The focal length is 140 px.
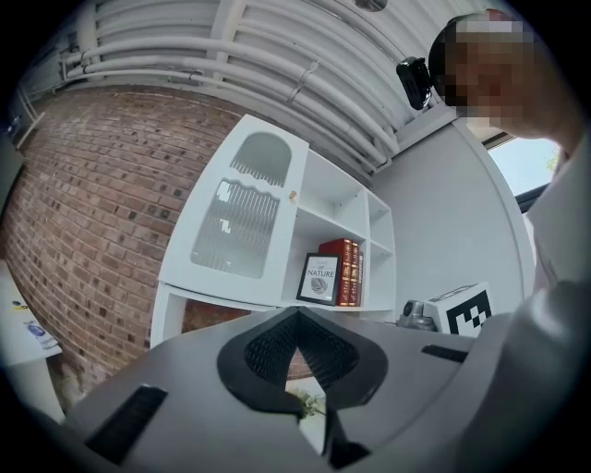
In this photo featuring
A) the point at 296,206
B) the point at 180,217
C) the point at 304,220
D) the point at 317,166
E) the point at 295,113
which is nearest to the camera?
the point at 180,217

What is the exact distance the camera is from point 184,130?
595 millimetres

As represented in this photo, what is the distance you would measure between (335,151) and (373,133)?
0.41 meters

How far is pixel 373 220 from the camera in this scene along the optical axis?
0.91m

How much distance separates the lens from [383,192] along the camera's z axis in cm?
128.1

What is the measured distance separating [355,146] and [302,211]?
1.09 meters

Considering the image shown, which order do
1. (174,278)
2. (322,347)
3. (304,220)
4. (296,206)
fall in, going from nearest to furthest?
1. (322,347)
2. (174,278)
3. (296,206)
4. (304,220)

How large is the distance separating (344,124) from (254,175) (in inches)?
38.70

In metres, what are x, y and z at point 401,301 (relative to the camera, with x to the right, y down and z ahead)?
(0.802, 0.488, 0.857)

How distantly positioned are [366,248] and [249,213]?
1.710 ft

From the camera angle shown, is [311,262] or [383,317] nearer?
[311,262]

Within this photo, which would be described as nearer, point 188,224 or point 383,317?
point 188,224

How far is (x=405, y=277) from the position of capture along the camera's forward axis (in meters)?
0.89

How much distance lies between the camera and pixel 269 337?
7.2 centimetres

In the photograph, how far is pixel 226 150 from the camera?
0.37 m

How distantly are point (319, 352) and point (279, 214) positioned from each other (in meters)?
0.37

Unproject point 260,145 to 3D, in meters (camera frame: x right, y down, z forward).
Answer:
(-0.125, -0.332, 0.441)

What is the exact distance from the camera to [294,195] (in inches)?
17.68

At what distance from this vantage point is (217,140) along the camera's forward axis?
68.7cm

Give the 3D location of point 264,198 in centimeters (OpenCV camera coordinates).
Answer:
(-9.3, -11.8, 40.3)

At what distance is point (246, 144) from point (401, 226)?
4.168 ft

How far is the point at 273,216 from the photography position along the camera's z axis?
40.2cm
